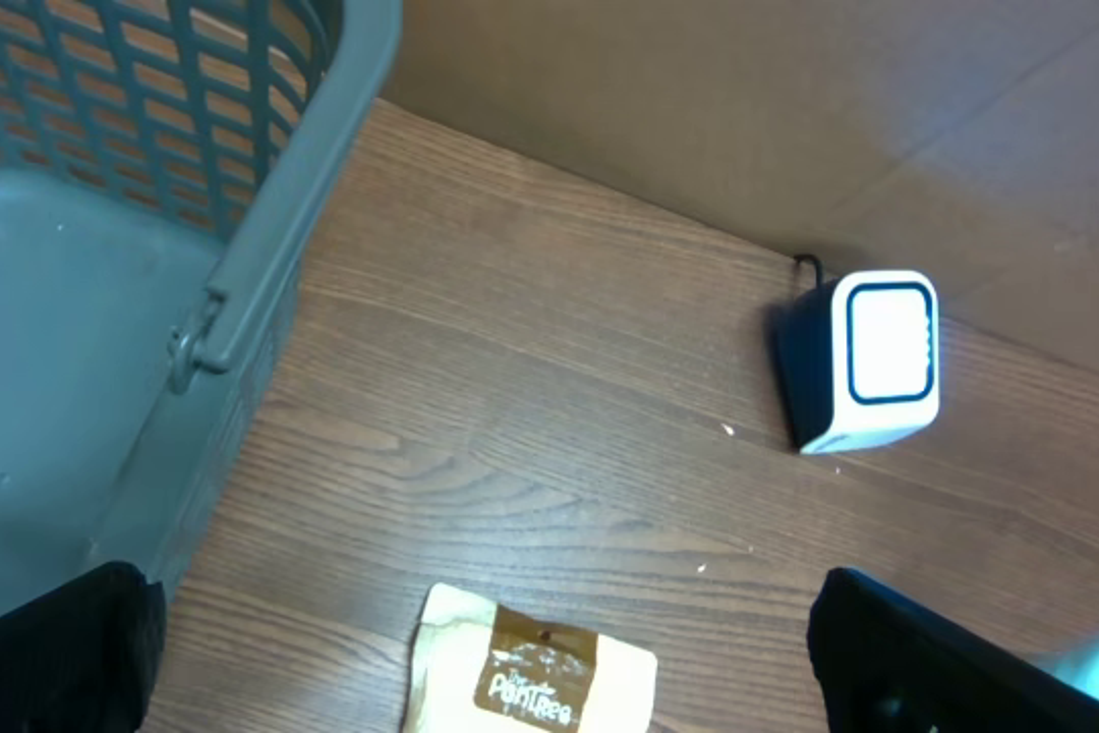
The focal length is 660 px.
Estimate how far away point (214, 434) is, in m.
0.179
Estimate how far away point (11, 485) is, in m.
0.386
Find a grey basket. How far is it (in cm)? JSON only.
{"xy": [82, 149], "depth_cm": 40.1}
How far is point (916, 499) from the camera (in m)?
0.520
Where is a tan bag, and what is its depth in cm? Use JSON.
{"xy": [515, 672], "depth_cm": 40.7}
